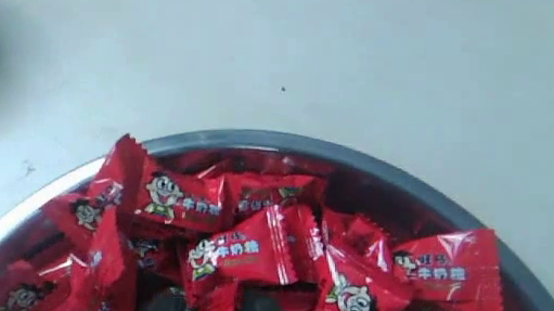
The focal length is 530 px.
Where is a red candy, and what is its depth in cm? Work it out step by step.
Location: (247, 254)
Endpoints: (186, 264), (288, 243)
Apparent span = √((288 − 186)² + (264 − 243)²) = 104 px
Real span ≈ 3.6 cm
Distance = focal length × real span / apparent span = 530 × 3.6 / 104 = 18.3 cm
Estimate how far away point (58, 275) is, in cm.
20.3
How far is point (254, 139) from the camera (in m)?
0.200
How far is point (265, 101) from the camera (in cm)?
24.8
